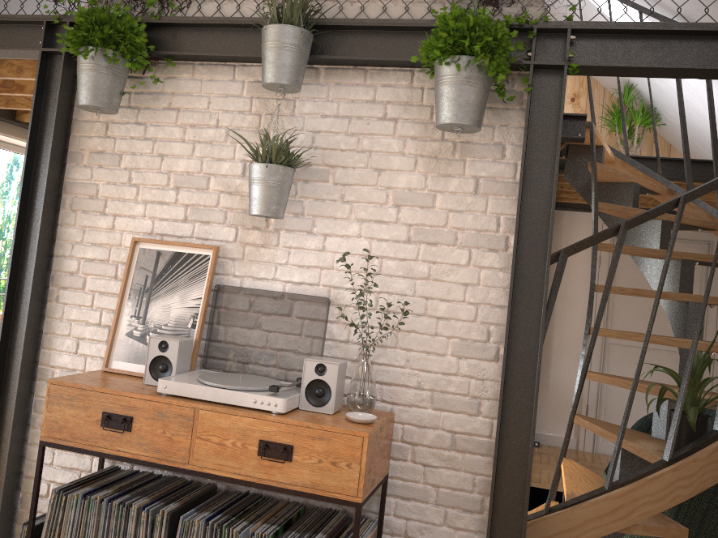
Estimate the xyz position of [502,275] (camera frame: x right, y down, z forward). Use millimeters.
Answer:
(554, 23, 2791)

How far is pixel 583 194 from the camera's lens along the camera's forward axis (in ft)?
14.6

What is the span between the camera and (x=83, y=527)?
2717 millimetres

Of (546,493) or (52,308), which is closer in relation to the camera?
(52,308)

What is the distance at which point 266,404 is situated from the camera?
257 cm

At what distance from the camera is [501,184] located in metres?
2.80

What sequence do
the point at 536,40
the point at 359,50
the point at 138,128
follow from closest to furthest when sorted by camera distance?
the point at 536,40 < the point at 359,50 < the point at 138,128

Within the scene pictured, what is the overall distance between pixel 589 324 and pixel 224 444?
7.03ft

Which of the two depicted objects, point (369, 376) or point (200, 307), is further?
point (200, 307)

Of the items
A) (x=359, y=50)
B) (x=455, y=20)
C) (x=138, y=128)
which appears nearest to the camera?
(x=455, y=20)

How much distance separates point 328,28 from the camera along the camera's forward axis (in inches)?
116

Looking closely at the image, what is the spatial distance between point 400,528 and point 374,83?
5.84ft

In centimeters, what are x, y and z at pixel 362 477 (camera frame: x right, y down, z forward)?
(1, 69, 244)

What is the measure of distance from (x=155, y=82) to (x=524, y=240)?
172 cm

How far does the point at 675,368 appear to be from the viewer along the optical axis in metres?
6.99

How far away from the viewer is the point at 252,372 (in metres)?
3.00

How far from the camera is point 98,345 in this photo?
3.23 meters

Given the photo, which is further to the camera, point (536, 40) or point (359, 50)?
point (359, 50)

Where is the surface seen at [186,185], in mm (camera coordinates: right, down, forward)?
(-760, -370, 3149)

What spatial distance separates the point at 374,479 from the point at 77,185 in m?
1.89

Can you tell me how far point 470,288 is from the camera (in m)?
2.82

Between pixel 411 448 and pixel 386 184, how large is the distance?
105cm

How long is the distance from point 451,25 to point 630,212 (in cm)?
200
